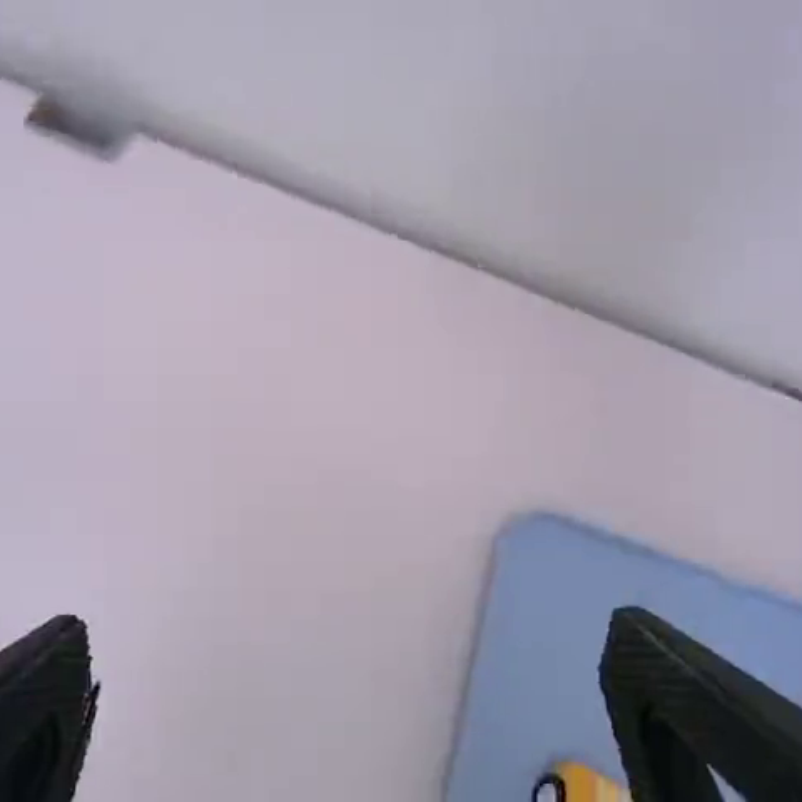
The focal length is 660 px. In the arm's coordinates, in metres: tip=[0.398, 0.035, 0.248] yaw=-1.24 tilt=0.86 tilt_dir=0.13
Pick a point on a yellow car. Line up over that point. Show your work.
Yellow car: pixel (572, 776)
Where the gripper would land: (234, 669)
Gap right in the picture ~ 0.181 m
Gap up in the picture ~ -0.055 m
Picture right, in the arm's axes = (cos(yaw), sin(yaw)) = (cos(-1.24), sin(-1.24)) = (0.325, -0.946)
Picture up, in the arm's axes = (-sin(yaw), cos(yaw)) = (0.946, 0.325)
Move = gap right * picture right + gap up * picture up = 0.181 * (0.325, -0.946) + (-0.055) * (0.946, 0.325) = (0.007, -0.189) m
Target = tip + move = (0.398, 0.035) + (0.007, -0.189) = (0.405, -0.154) m
Distance to move = sqrt(0.007**2 + (-0.189)**2) = 0.189 m
Lined up already (within 0.02 m)? 0.189 >= 0.02, so no
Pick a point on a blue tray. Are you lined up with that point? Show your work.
Blue tray: pixel (535, 714)
Where the gripper would land: (234, 669)
Gap right in the picture ~ 0.175 m
Gap up in the picture ~ -0.025 m
Picture right, in the arm's axes = (cos(yaw), sin(yaw)) = (cos(-1.24), sin(-1.24)) = (0.325, -0.946)
Picture up, in the arm's axes = (-sin(yaw), cos(yaw)) = (0.946, 0.325)
Move = gap right * picture right + gap up * picture up = 0.175 * (0.325, -0.946) + (-0.025) * (0.946, 0.325) = (0.033, -0.174) m
Target = tip + move = (0.398, 0.035) + (0.033, -0.174) = (0.431, -0.139) m
Distance to move = sqrt(0.033**2 + (-0.174)**2) = 0.177 m
Lined up (within 0.02 m)? 0.177 >= 0.02, so no
